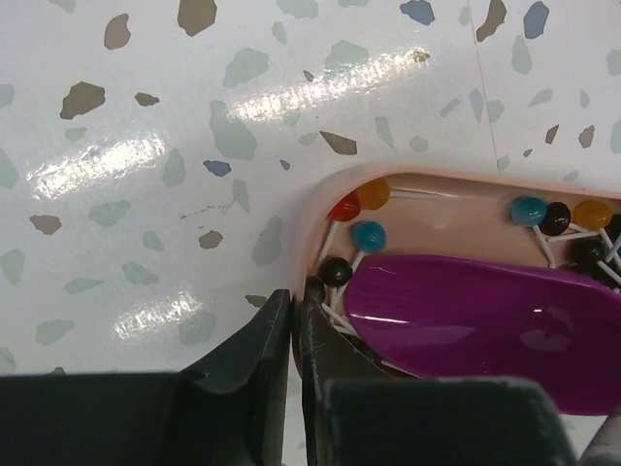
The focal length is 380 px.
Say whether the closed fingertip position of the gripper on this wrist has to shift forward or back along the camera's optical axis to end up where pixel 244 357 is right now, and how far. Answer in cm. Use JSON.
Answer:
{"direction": "back", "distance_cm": 6.6}

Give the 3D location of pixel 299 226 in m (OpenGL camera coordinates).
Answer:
(-0.008, 0.004, -0.172)

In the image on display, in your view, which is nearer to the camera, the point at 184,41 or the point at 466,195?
the point at 184,41

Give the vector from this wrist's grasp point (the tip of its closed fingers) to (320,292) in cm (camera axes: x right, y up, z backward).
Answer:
(1.0, 0.0, -1.4)

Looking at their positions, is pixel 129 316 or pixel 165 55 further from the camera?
pixel 129 316

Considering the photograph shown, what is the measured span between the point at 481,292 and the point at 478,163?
0.064 metres

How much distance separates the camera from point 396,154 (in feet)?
0.568

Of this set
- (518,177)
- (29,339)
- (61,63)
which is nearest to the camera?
(61,63)

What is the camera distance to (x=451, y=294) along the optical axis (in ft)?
0.524

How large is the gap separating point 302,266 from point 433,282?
56 millimetres

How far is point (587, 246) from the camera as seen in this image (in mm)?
178

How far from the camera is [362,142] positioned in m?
0.169

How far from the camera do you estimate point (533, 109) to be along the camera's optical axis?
180 mm

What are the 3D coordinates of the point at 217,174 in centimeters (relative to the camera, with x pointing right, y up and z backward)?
(-4.2, 2.6, -16.1)

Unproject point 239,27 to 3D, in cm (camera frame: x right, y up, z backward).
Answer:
(-3.1, 8.3, -15.0)

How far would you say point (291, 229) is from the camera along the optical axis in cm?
17.2

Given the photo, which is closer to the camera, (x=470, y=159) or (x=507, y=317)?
(x=507, y=317)

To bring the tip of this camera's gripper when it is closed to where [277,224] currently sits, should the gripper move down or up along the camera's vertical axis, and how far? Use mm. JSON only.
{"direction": "up", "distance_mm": 29}

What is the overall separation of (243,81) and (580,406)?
186 mm

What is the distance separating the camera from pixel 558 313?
0.154m

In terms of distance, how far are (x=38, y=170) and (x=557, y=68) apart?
23.3 centimetres

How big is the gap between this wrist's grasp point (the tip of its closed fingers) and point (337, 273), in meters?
0.022

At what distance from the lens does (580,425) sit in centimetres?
23.2

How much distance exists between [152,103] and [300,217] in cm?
7.7

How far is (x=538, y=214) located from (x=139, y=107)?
0.174 m

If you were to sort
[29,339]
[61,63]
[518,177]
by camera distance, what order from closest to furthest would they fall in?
[61,63], [29,339], [518,177]

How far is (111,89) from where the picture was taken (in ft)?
0.482
